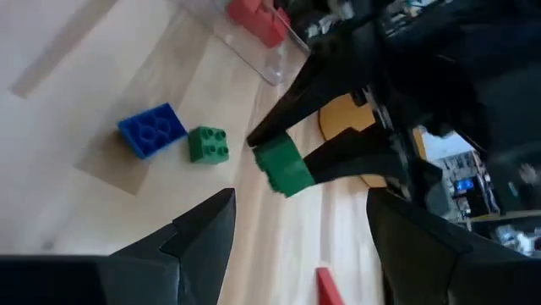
Operator: Estimate the blue block at pixel (152, 130)'s real width, not how big it looks in the image.
Robot: 31 millimetres
Operator: Given the blue block at pixel (152, 130) and the green block at pixel (208, 145), return the one farther from the camera.
Robot: the green block
